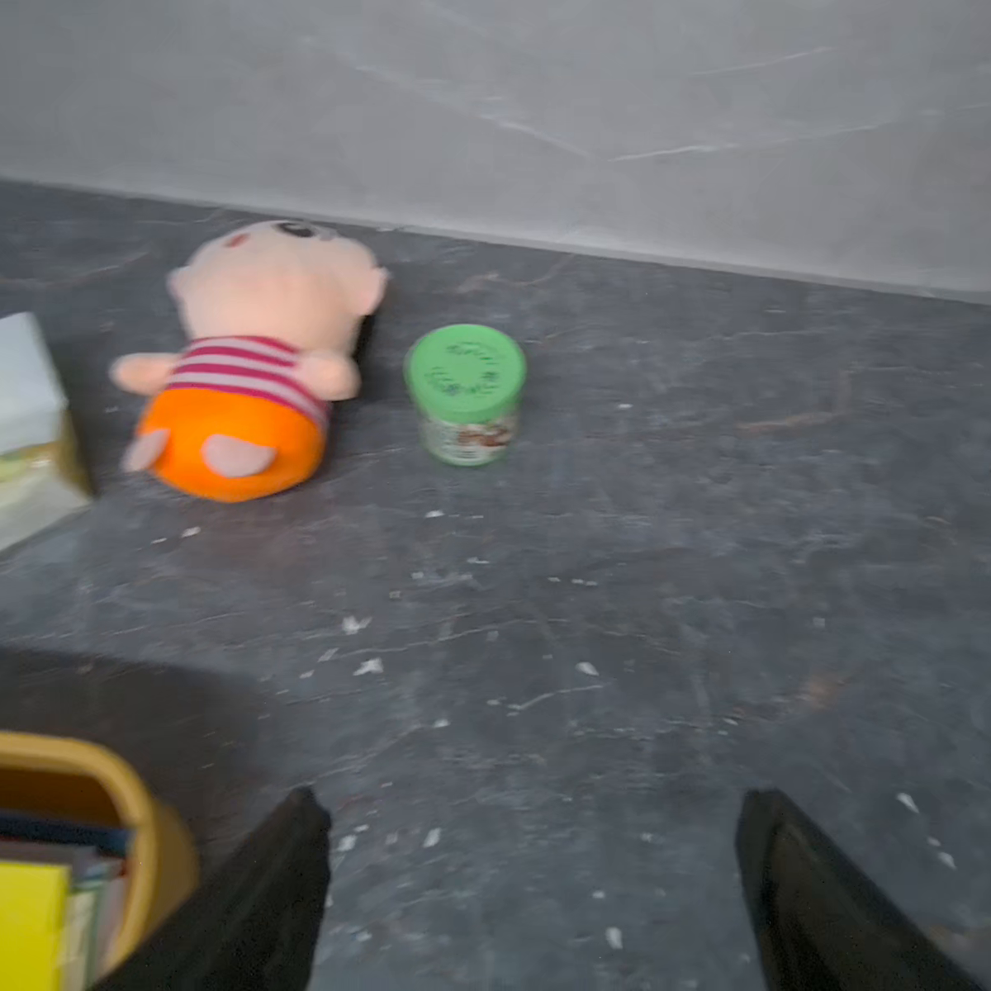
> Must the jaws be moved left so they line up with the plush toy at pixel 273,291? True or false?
true
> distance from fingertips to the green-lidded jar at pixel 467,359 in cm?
27.1 cm in a straight line.
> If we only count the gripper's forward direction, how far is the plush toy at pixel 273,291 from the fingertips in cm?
25.6 cm ahead.
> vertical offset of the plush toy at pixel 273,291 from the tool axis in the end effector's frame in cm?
Moving 4.6 cm up aligns it.
